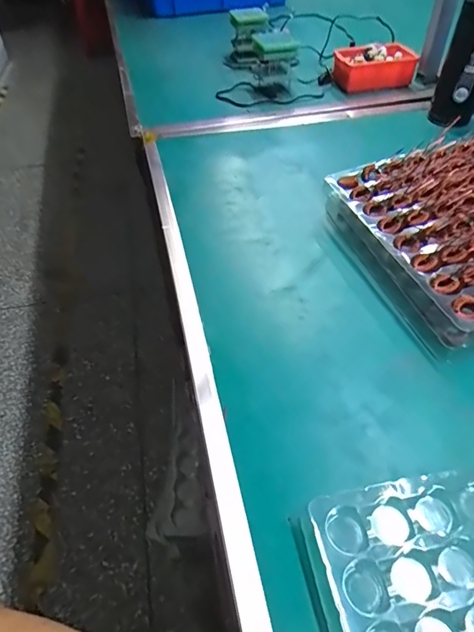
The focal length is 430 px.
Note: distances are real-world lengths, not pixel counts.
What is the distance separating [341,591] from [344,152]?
0.66 m

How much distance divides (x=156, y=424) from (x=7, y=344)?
566 millimetres

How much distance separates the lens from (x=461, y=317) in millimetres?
395

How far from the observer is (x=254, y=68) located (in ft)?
3.05

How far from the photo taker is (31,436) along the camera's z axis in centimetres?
111.8

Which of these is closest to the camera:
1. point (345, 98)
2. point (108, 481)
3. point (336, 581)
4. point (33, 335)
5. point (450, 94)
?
point (336, 581)

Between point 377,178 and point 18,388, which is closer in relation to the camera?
point 377,178

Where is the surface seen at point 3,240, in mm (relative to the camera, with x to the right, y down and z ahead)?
(-903, -290, 1667)

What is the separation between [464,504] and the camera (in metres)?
0.32

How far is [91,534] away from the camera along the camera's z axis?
96.6 cm

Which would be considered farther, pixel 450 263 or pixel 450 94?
pixel 450 94

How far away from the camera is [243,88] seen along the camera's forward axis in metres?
0.91

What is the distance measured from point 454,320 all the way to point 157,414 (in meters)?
0.91

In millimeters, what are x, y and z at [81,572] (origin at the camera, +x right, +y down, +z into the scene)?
(-330, 543, 915)

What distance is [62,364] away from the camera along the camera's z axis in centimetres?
128.0

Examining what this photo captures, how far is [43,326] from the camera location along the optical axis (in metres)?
1.36

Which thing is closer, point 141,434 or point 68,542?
point 68,542

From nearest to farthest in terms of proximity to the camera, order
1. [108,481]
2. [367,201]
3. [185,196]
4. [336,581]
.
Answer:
[336,581] < [367,201] < [185,196] < [108,481]

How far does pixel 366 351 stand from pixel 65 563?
86.1cm

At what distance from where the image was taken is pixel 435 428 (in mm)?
365

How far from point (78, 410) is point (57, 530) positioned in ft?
1.01

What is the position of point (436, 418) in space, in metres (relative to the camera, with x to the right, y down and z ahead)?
(0.171, 0.088, 0.371)

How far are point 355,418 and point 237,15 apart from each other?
993mm
